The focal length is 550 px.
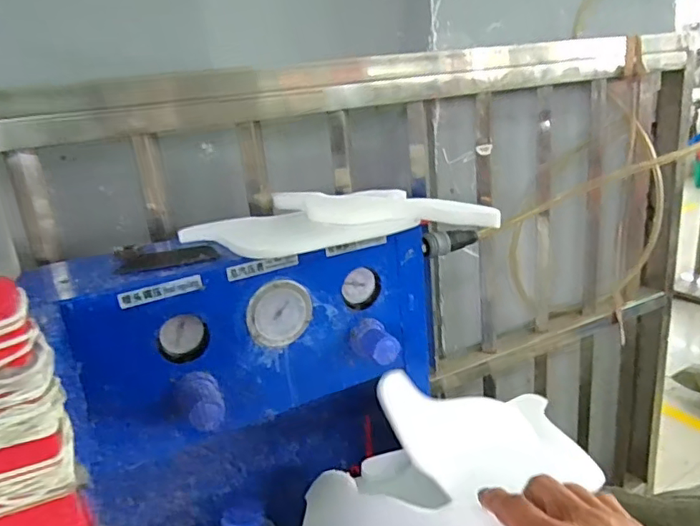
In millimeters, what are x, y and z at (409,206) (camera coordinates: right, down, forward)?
(53, -50, 487)

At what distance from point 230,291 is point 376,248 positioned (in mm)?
139

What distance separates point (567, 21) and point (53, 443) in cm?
78.1

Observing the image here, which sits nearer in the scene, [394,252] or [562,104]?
[394,252]

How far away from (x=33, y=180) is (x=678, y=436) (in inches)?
76.23

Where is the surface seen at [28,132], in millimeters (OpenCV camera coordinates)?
(-270, -110, 459)

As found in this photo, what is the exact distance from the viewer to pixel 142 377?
1.409 ft

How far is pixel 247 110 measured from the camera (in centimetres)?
55.8

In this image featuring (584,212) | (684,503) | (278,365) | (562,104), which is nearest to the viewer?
(278,365)

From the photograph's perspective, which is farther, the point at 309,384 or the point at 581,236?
the point at 581,236

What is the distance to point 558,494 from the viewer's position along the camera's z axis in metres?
0.34

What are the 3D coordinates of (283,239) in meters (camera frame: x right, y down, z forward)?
(-0.057, -0.020, 0.469)

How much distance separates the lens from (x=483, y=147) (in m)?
0.69

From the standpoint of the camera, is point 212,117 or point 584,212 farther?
point 584,212

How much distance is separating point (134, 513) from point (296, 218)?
0.36 meters

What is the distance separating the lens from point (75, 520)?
0.23 meters

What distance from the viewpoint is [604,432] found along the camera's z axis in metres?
1.03

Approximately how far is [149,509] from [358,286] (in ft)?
1.09

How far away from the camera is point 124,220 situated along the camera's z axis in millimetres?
638

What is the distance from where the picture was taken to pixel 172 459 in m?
0.56

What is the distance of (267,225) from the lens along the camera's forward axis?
49.3cm

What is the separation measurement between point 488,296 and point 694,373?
62.84 inches

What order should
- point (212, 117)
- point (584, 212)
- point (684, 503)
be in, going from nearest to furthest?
point (212, 117) < point (684, 503) < point (584, 212)
